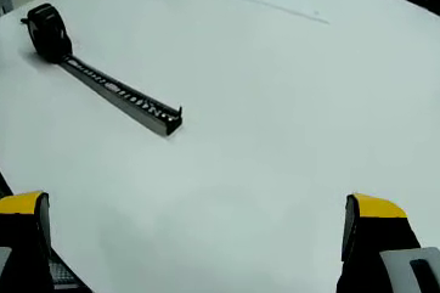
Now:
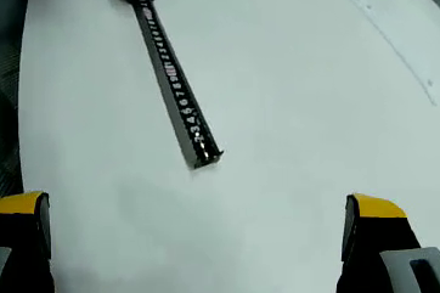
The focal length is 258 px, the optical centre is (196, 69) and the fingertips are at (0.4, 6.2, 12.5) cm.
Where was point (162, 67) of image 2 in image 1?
[104, 88]
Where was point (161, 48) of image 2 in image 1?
[95, 77]
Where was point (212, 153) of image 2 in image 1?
[174, 115]
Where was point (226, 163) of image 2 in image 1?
[189, 121]
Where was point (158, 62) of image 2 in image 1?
[99, 87]
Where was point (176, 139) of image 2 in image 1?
[141, 124]
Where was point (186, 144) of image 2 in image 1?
[151, 122]
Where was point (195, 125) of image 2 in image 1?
[150, 107]
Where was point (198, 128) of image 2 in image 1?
[154, 107]
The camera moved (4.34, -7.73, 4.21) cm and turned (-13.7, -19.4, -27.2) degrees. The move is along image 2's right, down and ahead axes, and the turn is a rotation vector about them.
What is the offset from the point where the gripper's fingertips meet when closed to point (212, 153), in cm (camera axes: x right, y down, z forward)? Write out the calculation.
In image 1: (174, 115)
Lens distortion: small
Without the rotation = (174, 115) rotated by (13.7, 19.4, 27.2) degrees = (255, 60)
Shift in y = 60 - 153 = -93 px
Pixels from centre = 60 - 69 = -9 px
Depth = (focal length · move down - pixels from centre · move ahead) / shift = (258 · (-7.73) - (-9) · 4.21) / (-93) = (-1994.34 - (-37.89)) / (-93) = -1956.45 / (-93) = 21.0 cm
Right of the camera ≈ 1.4 cm
Down from the camera ≈ 7.2 cm
From the fingertips = (right, down, depth) - fingertips = (1.4, 7.2, 21.0) - (0.4, 6.2, 12.5) = (1.0, 1.0, 8.5) cm
Between the fingers? no
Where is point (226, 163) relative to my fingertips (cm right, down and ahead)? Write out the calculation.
In image 1: (189, 121)
Lens distortion: small
Without the rotation = (189, 121) rotated by (13.7, 19.4, 27.2) degrees = (266, 73)
Shift in y = 73 - 163 = -90 px
Pixels from centre = 73 - 69 = 4 px
Depth = (focal length · move down - pixels from centre · move ahead) / shift = (258 · (-7.73) - 4 · 4.21) / (-90) = (-1994.34 - 16.84) / (-90) = -2011.18 / (-90) = 22.3 cm
Right of the camera ≈ 2.7 cm
Down from the camera ≈ 8.6 cm
From the fingertips = (right, down, depth) - fingertips = (2.7, 8.6, 22.3) - (0.4, 6.2, 12.5) = (2.3, 2.4, 9.8) cm
Between the fingers? no
